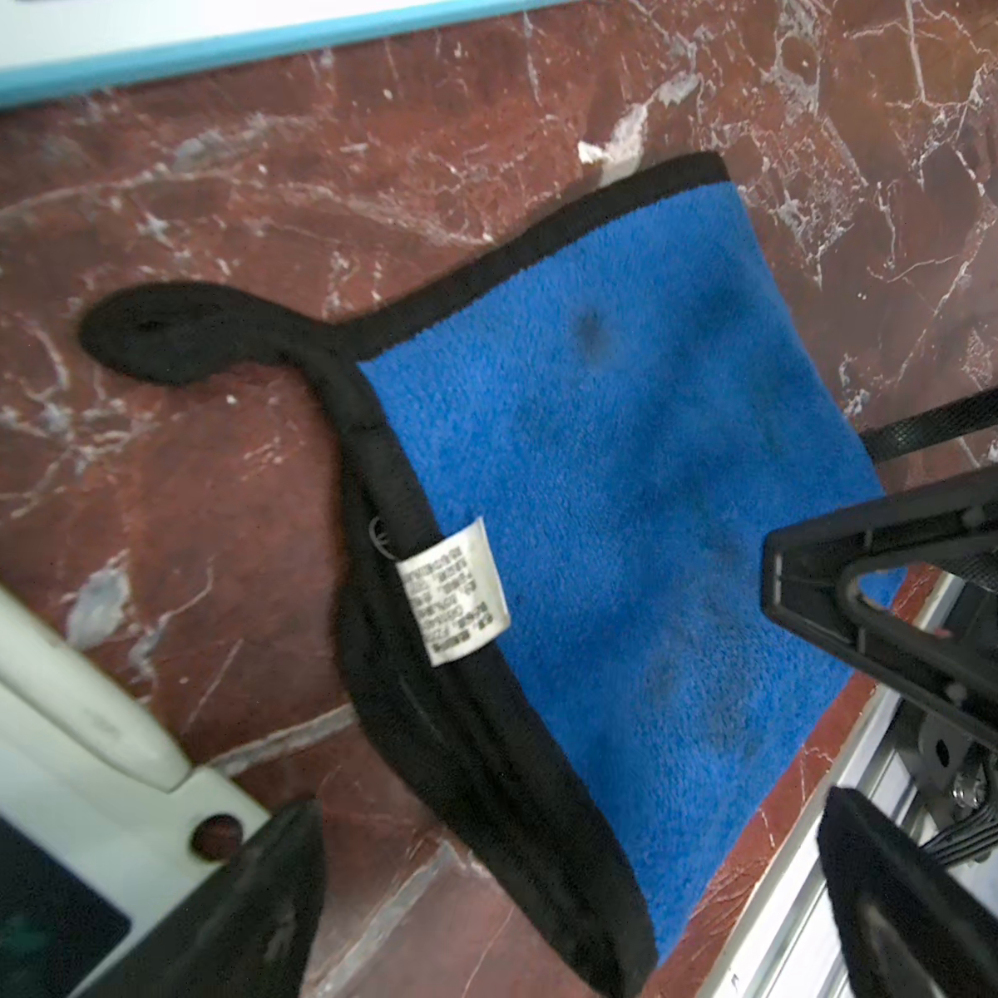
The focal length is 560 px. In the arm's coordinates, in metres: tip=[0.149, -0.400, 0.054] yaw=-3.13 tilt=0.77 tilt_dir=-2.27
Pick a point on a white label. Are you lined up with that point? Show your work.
White label: at (451, 576)
Going straight down, the gripper lands at: (514, 769)
Error right in the picture: about -0.014 m
Error up in the picture: about 0.036 m
Picture right, in the arm's axes = (cos(yaw), sin(yaw)) = (cos(-3.13), sin(-3.13)) = (-1.000, -0.012)
Picture up, in the arm's axes = (-sin(yaw), cos(yaw)) = (0.012, -1.000)
Move = error right * picture right + error up * picture up = -0.014 * (-1.000, -0.012) + 0.036 * (0.012, -1.000) = (0.014, -0.036) m
Target = tip + move = (0.149, -0.400) + (0.014, -0.036) = (0.163, -0.436) m
Length of the move = sqrt(0.014^2 + (-0.036)^2) = 0.039 m
Lined up (within 0.02 m)? 0.039 >= 0.02, so no
